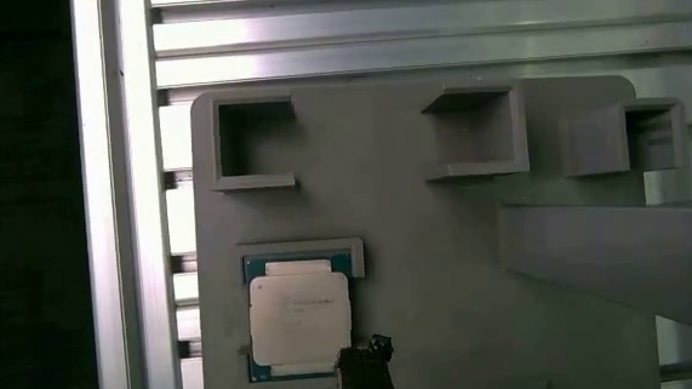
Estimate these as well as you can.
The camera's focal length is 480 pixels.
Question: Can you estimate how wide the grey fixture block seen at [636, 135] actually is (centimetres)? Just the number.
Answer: 2.8

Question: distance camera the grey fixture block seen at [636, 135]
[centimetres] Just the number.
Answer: 21.7

